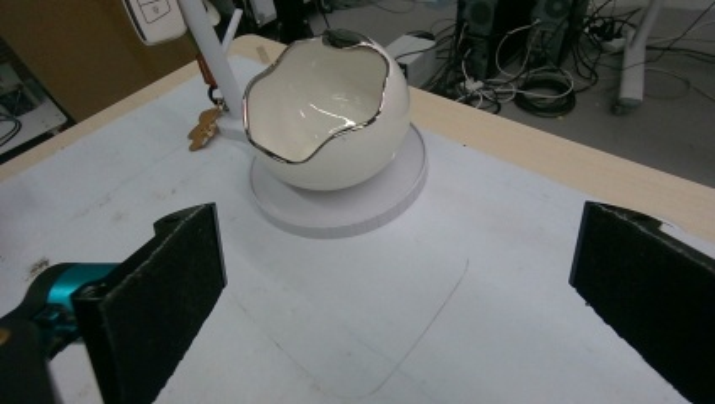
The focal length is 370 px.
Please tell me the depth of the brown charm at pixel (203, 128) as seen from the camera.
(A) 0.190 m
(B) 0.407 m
B
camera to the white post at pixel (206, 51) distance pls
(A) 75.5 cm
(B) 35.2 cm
B
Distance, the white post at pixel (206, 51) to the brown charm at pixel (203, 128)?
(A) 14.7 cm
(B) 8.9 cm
B
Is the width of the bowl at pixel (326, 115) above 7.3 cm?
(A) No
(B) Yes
B
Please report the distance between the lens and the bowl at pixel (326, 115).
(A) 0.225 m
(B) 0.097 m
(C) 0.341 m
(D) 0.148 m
C
